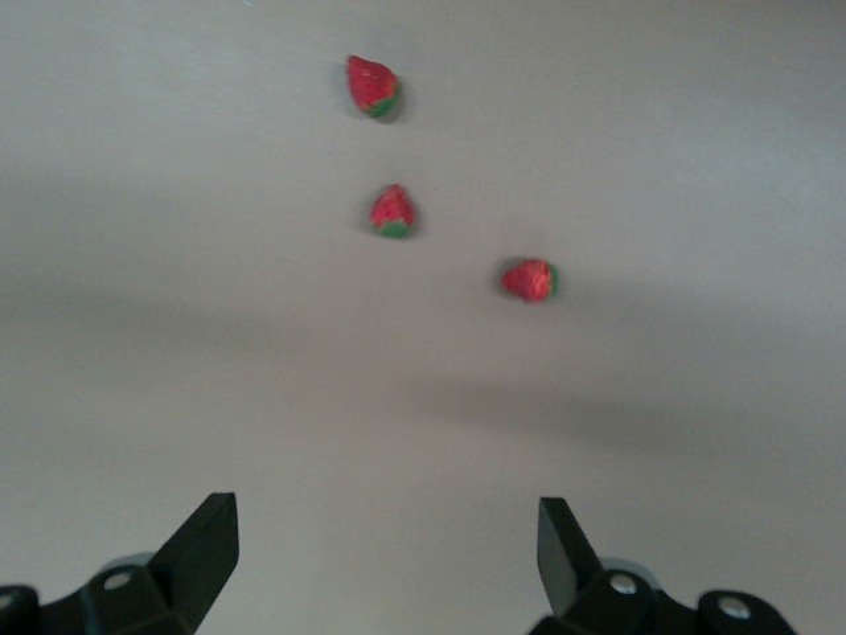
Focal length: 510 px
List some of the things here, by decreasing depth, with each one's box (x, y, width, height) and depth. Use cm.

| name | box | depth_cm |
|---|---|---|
| red strawberry | [501, 258, 57, 45] | 35.8 |
| red strawberry | [369, 184, 45, 54] | 34.5 |
| red strawberry | [346, 56, 53, 62] | 32.4 |

